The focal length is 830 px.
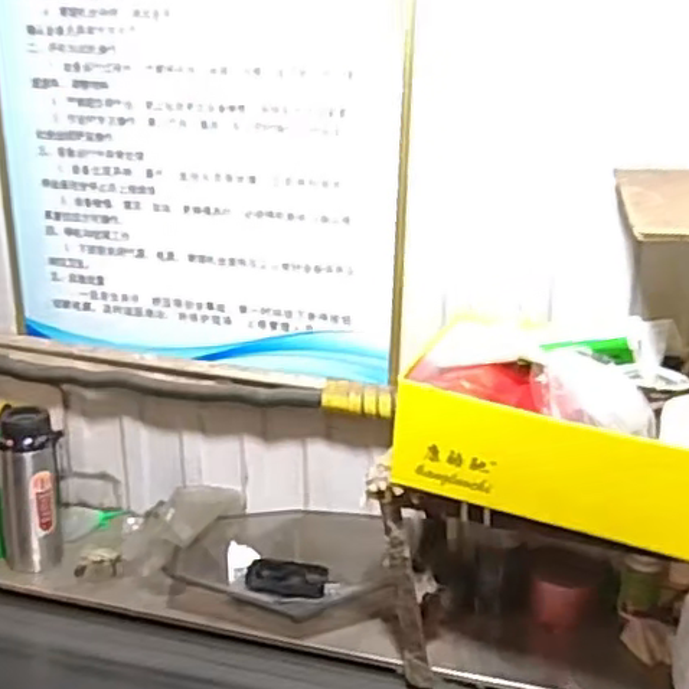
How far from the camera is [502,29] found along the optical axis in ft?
3.274

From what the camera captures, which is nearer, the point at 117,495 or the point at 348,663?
the point at 348,663

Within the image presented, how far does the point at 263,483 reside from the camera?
1.275m

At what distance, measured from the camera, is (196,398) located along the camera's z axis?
1.230m

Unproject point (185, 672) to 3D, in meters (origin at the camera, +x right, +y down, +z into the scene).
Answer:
(-0.197, 0.406, 1.024)

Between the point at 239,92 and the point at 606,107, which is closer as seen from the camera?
the point at 606,107

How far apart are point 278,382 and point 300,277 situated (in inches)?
5.86

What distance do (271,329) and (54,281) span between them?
34.7 centimetres

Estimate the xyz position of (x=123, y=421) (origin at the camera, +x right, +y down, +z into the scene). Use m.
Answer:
(-0.347, 0.121, 1.306)

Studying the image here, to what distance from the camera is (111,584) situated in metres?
1.159

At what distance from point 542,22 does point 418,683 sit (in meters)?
0.794

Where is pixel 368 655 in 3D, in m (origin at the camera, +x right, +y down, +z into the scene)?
(0.030, 0.394, 1.045)

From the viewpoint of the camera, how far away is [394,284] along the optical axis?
3.672ft

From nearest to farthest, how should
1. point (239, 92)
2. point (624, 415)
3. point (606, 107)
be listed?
point (624, 415) → point (606, 107) → point (239, 92)

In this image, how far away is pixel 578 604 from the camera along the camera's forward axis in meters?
1.066

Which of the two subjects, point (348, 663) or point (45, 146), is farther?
point (45, 146)

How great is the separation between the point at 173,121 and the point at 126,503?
608 millimetres

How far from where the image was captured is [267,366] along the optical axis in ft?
3.796

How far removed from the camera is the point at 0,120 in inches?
47.91

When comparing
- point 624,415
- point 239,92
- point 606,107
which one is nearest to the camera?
point 624,415

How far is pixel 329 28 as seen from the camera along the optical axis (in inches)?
41.00

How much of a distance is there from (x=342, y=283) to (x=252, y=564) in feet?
1.337

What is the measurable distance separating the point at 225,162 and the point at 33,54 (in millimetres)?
308
